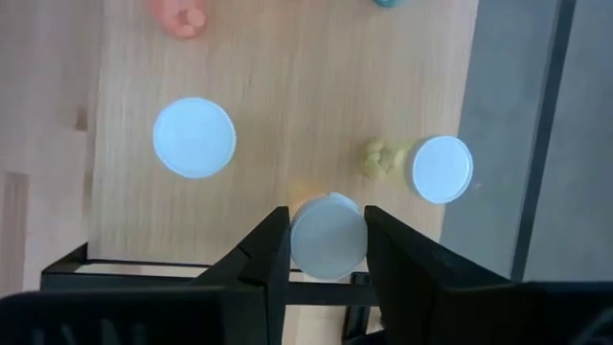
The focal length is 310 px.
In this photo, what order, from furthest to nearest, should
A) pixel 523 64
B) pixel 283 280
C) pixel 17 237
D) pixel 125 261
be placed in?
pixel 523 64 > pixel 17 237 > pixel 125 261 > pixel 283 280

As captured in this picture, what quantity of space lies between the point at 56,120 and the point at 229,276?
30.3cm

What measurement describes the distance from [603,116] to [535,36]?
44.4 centimetres

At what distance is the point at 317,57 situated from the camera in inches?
6.59

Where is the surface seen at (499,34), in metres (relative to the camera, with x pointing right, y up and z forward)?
(0.690, 0.488, 1.089)

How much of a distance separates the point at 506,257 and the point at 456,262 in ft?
4.59

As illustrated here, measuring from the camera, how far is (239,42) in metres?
0.16

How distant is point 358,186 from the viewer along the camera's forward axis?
0.18m

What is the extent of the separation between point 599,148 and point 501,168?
1.463ft

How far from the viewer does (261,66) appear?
16.2 cm

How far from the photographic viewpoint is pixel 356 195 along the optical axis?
0.590 feet

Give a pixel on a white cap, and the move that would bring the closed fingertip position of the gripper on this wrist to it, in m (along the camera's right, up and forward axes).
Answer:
(329, 235), offset (-0.003, -0.001, -0.010)

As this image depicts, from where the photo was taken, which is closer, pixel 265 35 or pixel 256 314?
pixel 256 314

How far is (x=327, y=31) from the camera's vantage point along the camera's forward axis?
16.7 centimetres

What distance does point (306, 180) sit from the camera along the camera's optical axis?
0.569 ft

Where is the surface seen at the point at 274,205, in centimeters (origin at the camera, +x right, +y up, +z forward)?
(-1.6, -1.8, 17.1)

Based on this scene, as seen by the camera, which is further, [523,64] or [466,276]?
[523,64]

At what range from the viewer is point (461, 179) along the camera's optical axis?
121 mm
